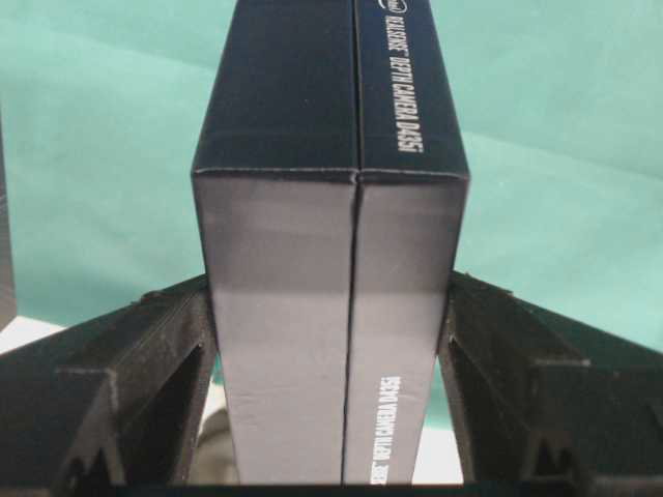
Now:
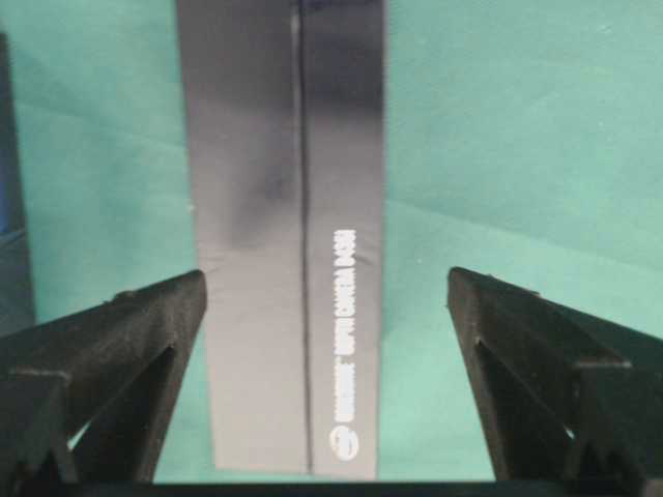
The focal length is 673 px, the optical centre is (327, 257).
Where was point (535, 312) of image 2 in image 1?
on the gripper
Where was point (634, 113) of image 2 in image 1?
[557, 63]
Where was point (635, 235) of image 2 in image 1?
[562, 137]
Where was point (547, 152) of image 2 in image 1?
[508, 88]
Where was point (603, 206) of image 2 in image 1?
[542, 120]
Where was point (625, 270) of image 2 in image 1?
[557, 160]
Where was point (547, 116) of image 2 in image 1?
[507, 66]
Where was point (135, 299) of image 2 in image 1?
on the gripper
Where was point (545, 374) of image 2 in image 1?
on the gripper
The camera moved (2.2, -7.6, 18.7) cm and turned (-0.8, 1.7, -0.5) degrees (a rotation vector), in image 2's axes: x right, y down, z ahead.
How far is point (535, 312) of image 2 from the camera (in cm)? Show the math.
In image 1: it moves with the camera, so can't triangulate
Depth by eye ≈ 11.6 cm
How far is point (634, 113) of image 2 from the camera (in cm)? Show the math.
In image 1: (557, 63)
Lens distortion: small
Corrected for the turn = (557, 63) rotated by (0.8, -1.7, 0.5) degrees = (538, 57)
Disparity in x = 538 − 634 = -96 px
Pixels from centre = 538 − 327 = 211 px
Depth = (focal length × move right − pixels from centre × move ahead) / disparity = (673 × 2.2 − 211 × 18.7) / (-96) = (1480.6 − 3945.7) / (-96) = -2465.1 / (-96) = 25.7 cm
